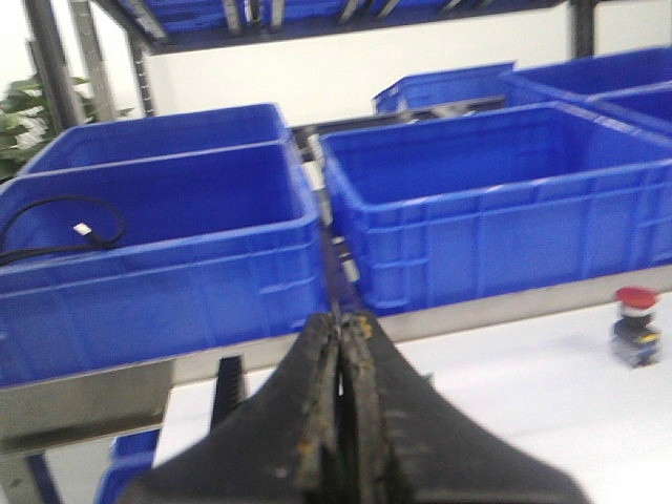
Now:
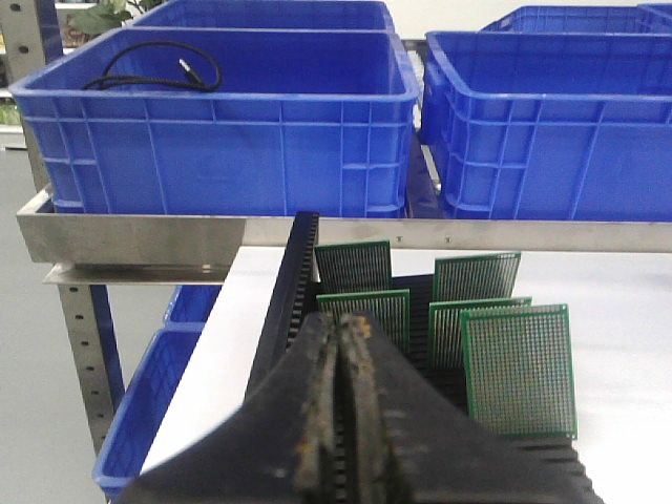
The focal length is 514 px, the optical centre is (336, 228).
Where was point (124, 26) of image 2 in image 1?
[18, 176]
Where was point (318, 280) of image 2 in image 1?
hidden
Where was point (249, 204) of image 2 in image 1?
[173, 343]
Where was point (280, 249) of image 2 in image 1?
[213, 382]
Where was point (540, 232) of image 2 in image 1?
[454, 314]
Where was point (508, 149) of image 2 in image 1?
[409, 248]
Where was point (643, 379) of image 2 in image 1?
[564, 458]
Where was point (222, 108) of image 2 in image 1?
[129, 262]
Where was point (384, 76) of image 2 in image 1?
[288, 182]
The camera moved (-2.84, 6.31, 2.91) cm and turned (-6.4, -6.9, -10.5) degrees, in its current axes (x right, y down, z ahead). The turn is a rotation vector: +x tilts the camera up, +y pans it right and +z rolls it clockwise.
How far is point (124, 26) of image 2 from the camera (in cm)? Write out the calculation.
Same point in image 1: (18, 176)
Lens distortion: small
With the camera's turn undone = (18, 176) rotated by (6.4, 6.9, 10.5) degrees = (111, 73)
Disparity in y = 73 − 26 = 47 px
Pixels from centre = 73 − 228 = -155 px
Depth = (focal length × move down − pixels from centre × move ahead) / disparity = (514 × 6.31 − (-155) × 2.91) / 47 = (3243.34 − (-451.05)) / 47 = 3694.39 / 47 = 78.6 cm
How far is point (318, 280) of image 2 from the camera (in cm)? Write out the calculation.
Same point in image 1: hidden, so can't triangulate
Estimated depth ≈ 40.7 cm
